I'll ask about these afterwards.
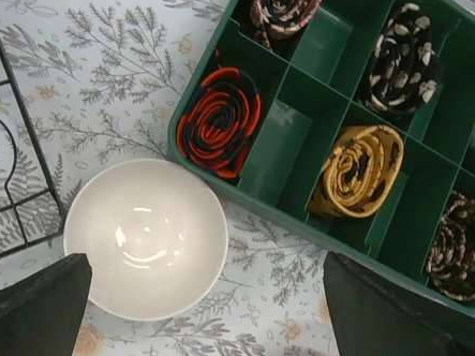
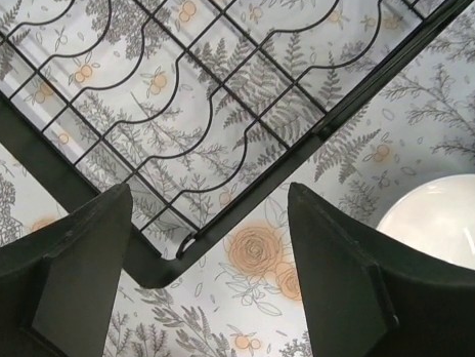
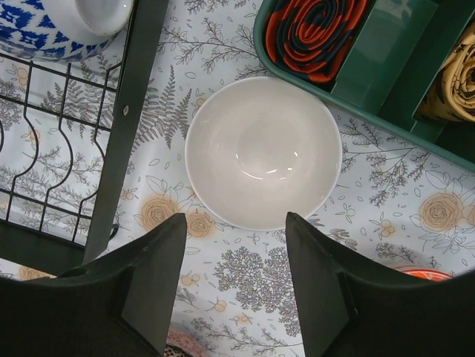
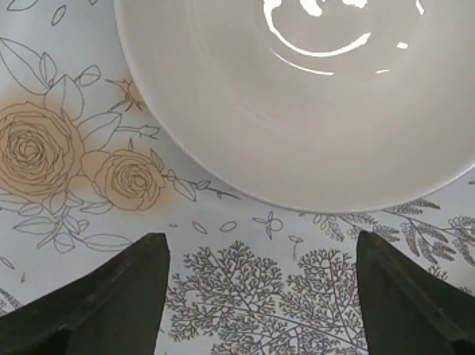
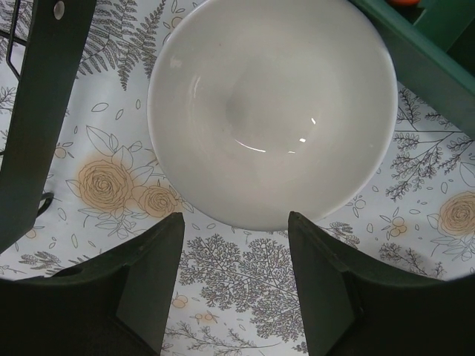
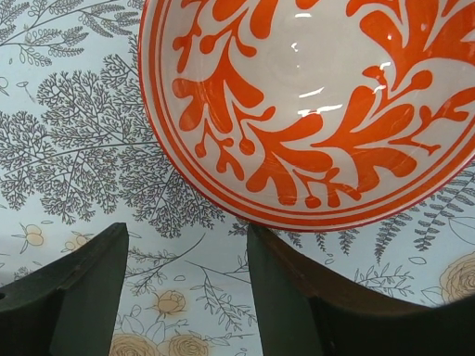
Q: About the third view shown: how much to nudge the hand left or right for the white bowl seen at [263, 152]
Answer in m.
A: 0.025 m right
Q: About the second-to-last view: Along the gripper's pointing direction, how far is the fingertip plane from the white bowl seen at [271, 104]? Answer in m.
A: about 0.083 m
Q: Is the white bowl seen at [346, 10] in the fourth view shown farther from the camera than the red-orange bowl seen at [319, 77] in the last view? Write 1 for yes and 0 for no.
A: 1
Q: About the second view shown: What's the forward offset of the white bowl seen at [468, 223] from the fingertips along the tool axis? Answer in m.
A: about 0.063 m
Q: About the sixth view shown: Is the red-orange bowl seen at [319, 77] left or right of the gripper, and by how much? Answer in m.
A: 0.055 m right
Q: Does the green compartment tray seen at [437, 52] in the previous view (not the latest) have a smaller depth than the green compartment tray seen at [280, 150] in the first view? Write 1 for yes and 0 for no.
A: 1
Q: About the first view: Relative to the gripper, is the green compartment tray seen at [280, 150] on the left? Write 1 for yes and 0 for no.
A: 0
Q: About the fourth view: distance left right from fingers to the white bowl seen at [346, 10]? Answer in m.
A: 0.031 m right
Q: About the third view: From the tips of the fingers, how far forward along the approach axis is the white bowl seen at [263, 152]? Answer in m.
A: about 0.120 m
